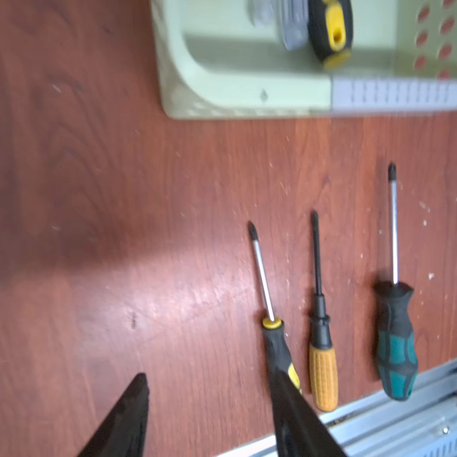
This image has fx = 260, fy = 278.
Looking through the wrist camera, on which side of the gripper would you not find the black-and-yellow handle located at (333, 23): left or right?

left

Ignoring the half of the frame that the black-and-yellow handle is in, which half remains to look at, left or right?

left

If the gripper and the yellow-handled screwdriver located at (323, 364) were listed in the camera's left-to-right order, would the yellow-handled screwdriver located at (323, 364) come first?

no

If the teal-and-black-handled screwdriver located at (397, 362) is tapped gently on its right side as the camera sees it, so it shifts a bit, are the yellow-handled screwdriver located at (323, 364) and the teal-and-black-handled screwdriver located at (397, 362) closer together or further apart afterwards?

closer together

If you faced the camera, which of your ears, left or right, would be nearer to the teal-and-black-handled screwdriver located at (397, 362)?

left

